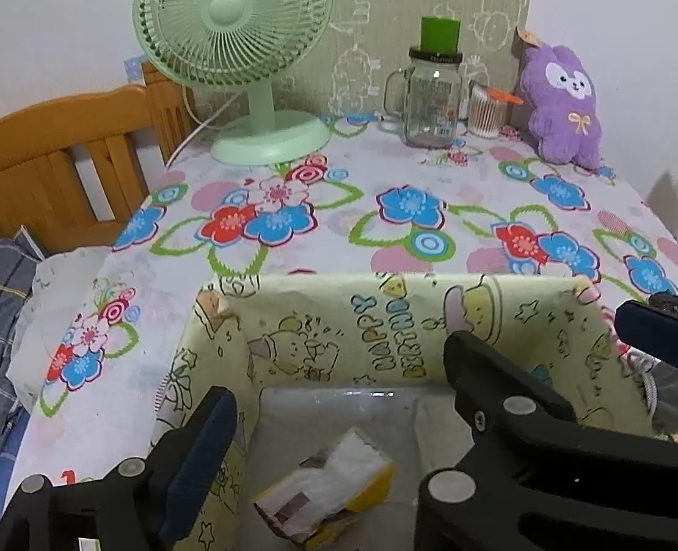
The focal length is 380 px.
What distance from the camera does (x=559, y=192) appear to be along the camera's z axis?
42.3cm

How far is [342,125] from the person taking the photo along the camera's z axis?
56.5 centimetres

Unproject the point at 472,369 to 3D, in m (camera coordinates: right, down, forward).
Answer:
(0.037, 0.026, 0.097)

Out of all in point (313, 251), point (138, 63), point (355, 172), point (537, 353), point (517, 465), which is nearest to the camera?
point (517, 465)

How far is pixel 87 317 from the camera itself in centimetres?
28.1

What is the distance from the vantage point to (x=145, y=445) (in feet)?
0.667

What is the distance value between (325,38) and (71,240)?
70.0cm

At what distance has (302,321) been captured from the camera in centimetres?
18.2

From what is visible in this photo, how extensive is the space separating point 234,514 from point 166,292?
8.18 inches

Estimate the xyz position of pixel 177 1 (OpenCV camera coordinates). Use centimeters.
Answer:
(-16.5, -28.0, 28.0)

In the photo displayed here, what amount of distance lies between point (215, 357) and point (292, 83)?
21.15 inches

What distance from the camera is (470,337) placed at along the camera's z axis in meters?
0.106

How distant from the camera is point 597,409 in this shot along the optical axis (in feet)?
0.445

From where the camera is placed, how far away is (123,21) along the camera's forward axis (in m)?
0.445

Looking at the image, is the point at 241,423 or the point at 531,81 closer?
the point at 241,423

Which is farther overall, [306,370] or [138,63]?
[138,63]

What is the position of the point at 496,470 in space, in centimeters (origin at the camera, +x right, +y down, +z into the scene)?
(3.0, 3.7, 6.1)

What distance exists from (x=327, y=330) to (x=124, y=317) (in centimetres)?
20.3

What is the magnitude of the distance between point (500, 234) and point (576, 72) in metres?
0.377

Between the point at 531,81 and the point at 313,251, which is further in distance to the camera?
the point at 531,81

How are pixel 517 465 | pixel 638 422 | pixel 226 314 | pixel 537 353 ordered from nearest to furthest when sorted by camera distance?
1. pixel 517 465
2. pixel 638 422
3. pixel 226 314
4. pixel 537 353

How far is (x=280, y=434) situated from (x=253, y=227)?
22.1 centimetres

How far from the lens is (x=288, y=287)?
6.65 inches
